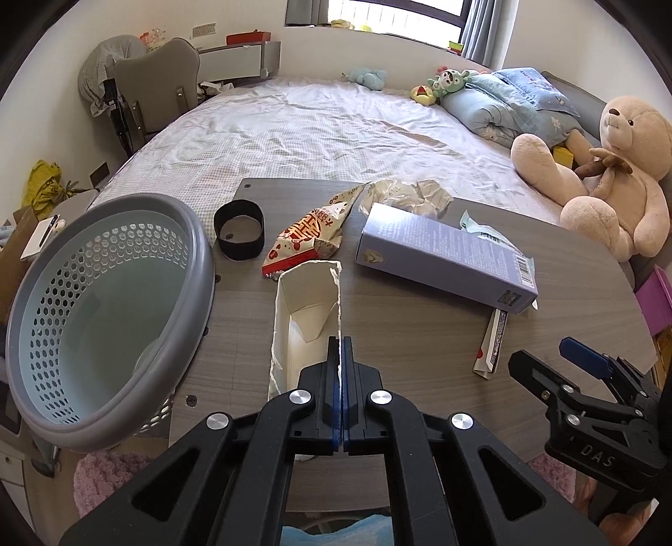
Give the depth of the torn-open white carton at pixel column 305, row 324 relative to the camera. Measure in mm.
Around 141 millimeters.

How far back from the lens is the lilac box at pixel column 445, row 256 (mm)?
The depth is 170 millimeters.

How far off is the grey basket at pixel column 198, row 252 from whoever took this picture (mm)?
Somewhere near 175 millimeters.

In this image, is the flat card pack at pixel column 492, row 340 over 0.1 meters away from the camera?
yes

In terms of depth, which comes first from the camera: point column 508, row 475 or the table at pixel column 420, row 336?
Point column 508, row 475 is closer.

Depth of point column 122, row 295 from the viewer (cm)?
About 27.7 centimeters.

